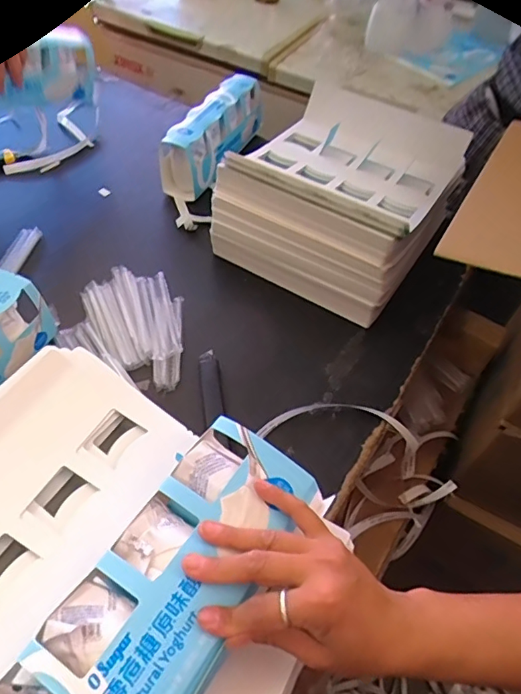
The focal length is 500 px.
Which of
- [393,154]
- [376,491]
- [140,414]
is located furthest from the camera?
[393,154]

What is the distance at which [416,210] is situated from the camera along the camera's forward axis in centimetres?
67.9

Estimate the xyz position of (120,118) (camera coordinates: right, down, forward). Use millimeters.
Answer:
(-268, -438, 963)

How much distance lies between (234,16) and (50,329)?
3.632 ft

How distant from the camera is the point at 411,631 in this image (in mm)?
325

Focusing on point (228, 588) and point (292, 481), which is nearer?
point (228, 588)

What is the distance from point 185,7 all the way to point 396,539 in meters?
1.407

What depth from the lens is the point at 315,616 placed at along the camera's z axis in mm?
300

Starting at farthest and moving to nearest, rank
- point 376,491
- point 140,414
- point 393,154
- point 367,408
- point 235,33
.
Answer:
1. point 235,33
2. point 393,154
3. point 376,491
4. point 367,408
5. point 140,414

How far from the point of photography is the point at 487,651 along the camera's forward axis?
1.048 ft

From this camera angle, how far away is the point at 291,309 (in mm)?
710

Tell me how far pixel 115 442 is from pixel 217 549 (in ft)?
0.507

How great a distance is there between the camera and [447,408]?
762mm

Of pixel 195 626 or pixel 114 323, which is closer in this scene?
pixel 195 626

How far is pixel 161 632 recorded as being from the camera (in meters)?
0.316

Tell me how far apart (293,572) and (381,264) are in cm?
41.5

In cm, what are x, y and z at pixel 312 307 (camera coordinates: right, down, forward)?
(7.4, -5.6, 71.7)

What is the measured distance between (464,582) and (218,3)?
1.467 metres

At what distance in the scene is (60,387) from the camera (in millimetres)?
454

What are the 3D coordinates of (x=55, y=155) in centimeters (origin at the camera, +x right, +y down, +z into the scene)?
(-35.2, -32.9, 86.5)

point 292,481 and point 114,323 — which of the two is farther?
point 114,323

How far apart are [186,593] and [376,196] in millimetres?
583

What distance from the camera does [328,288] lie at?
679mm
